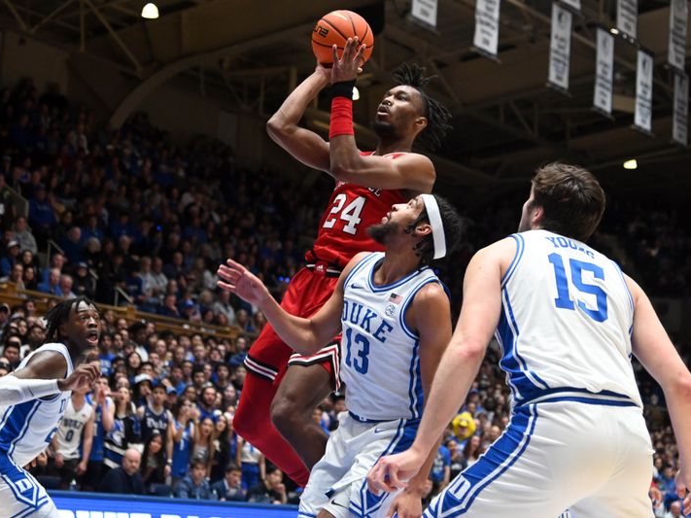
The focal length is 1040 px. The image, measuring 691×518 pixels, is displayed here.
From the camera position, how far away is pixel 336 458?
4.17 metres

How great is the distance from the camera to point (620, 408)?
314cm

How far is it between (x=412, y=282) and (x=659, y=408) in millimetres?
19362

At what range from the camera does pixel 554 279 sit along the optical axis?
3.29 m

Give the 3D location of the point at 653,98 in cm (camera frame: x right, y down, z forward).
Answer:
(706, -367, 2395)

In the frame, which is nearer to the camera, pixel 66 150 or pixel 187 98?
pixel 66 150

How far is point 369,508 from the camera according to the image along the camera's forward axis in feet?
12.8

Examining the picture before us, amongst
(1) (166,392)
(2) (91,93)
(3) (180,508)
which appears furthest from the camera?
(2) (91,93)

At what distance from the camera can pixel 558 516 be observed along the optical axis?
3.13 metres

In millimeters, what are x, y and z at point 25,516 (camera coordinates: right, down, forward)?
(-1585, 1277, 5131)

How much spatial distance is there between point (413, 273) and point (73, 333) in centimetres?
233

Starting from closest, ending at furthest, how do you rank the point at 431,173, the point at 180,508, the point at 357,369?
1. the point at 357,369
2. the point at 431,173
3. the point at 180,508

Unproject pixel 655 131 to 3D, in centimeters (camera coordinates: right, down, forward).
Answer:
(745, -306, 2514)

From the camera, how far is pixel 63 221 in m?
15.7

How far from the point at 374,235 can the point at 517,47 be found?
17.7 meters

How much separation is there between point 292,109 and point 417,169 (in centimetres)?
69

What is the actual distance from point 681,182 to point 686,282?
3181 mm

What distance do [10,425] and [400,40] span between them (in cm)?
1632

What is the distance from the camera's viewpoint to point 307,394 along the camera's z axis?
4748 millimetres

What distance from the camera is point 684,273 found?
28389 mm

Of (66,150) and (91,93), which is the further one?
(91,93)

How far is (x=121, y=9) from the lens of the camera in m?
19.5

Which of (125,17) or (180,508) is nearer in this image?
(180,508)
